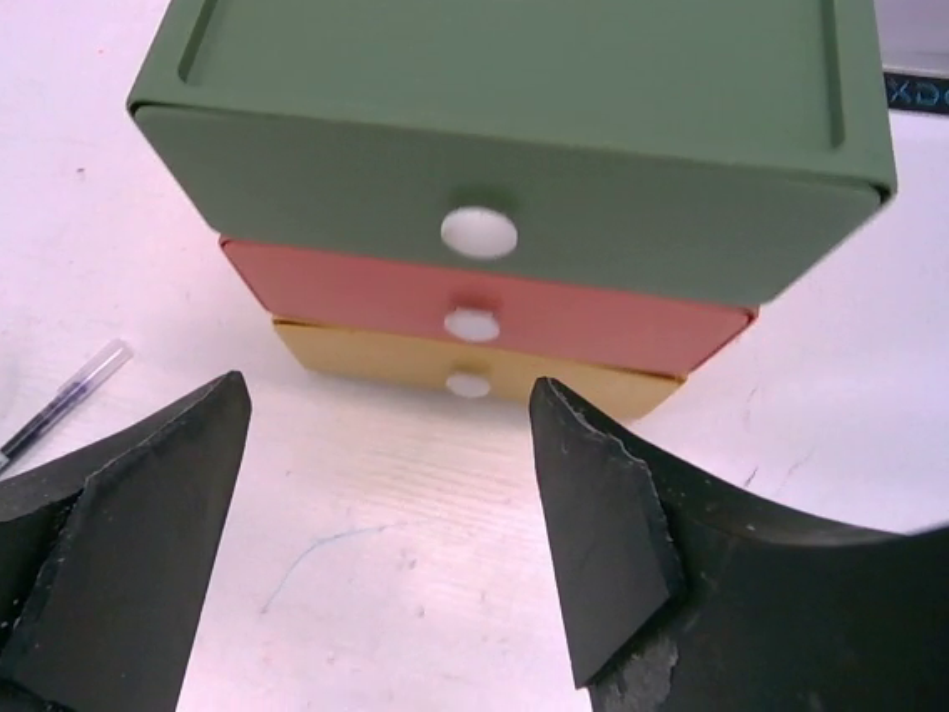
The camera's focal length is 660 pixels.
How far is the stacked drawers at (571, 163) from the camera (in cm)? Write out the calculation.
Actual span ~ 18.3 cm
Edges: (167, 163), (893, 163)
Span in pixels = 893 - 167 = 726 px
Depth = focal length * actual span / span in pixels = 660 * 18.3 / 726 = 16.6 cm
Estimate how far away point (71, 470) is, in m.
0.089
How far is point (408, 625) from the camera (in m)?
0.315
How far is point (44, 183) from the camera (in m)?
0.427
